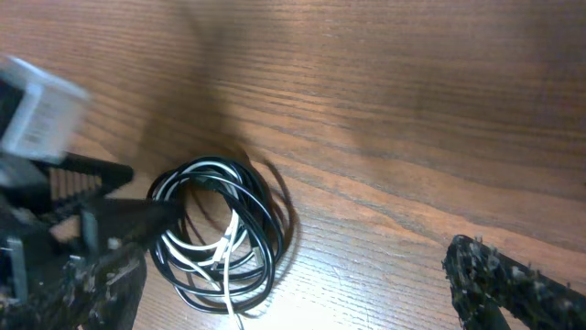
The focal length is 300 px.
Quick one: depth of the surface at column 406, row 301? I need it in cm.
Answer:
19.9 centimeters
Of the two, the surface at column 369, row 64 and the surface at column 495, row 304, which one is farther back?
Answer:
The surface at column 369, row 64
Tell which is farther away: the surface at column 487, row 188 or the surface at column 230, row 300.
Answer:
The surface at column 230, row 300
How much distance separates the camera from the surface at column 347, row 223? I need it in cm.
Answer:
21.7 centimeters
